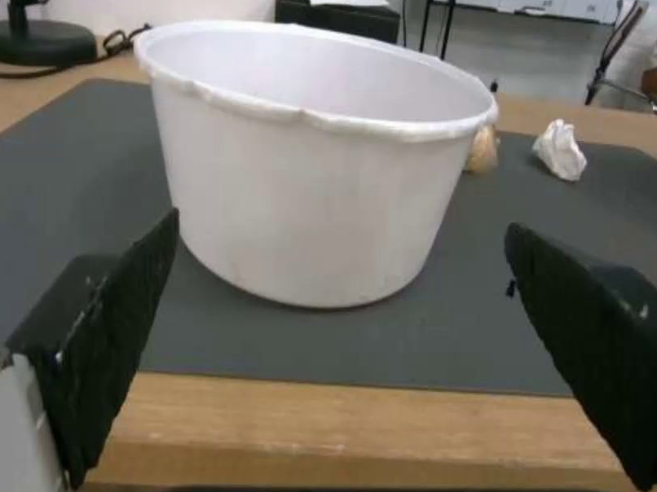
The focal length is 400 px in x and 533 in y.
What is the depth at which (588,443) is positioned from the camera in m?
0.195

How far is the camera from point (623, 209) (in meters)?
0.422

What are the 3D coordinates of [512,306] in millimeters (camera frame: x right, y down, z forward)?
(120, 30, 267)

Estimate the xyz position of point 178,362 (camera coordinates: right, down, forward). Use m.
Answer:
(-0.073, 0.043, 0.191)

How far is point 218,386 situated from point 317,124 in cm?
10.2

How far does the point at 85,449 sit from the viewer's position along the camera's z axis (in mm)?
74

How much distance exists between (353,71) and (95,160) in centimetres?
23.1

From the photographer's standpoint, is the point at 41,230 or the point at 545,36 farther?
the point at 545,36

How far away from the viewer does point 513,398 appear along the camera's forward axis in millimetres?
209

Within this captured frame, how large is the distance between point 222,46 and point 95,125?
0.151 meters

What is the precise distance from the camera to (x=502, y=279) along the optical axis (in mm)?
288

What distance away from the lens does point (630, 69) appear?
73.79 inches

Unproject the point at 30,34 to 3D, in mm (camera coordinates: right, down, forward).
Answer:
(-413, -220, 519)

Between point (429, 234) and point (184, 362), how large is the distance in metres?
0.153

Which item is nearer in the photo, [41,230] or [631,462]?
[631,462]

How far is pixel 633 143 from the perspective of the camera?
639mm

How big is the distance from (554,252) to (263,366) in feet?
0.453

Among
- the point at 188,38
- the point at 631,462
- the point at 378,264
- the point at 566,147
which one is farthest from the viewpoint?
the point at 566,147

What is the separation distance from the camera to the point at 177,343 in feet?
0.651

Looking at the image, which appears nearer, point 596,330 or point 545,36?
point 596,330

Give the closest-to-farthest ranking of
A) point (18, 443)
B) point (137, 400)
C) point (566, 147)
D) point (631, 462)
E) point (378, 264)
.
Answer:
point (18, 443), point (631, 462), point (137, 400), point (378, 264), point (566, 147)

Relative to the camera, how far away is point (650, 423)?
7.7cm

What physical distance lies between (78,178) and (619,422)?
338 mm
